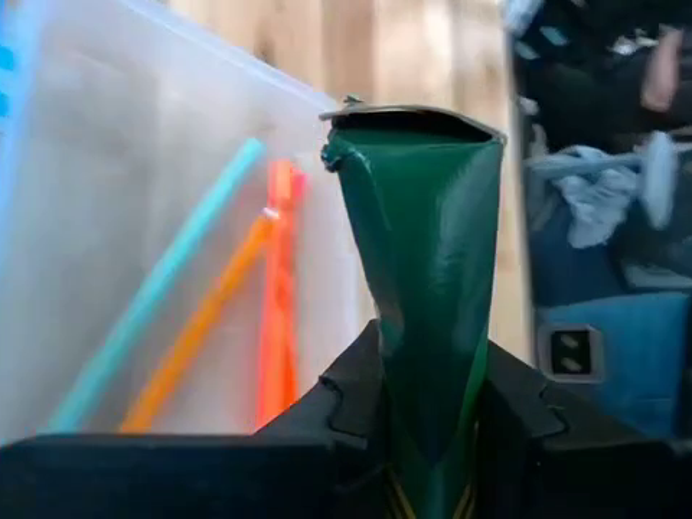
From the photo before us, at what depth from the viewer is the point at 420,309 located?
0.216 ft

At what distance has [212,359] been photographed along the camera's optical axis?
0.652 ft

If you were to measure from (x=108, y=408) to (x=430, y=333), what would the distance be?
0.485 ft

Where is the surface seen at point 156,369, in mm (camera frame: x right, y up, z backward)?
(-72, -42, -183)

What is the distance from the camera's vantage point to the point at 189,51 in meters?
0.212

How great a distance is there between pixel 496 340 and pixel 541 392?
0.296m

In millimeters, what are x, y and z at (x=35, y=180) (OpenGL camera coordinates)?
(-105, 27, -168)

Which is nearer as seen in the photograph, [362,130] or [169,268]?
[362,130]

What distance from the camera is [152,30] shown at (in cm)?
20.4

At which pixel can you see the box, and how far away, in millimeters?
[428,389], 68 millimeters

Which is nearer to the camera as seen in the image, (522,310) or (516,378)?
(516,378)

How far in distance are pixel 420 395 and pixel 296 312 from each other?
0.495 ft

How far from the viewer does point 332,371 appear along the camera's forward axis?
78 millimetres

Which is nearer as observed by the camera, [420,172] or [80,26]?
[420,172]

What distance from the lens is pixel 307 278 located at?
21.8cm

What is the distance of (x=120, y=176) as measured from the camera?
0.186 meters

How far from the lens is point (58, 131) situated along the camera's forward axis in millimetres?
174

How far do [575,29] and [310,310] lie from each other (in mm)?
593
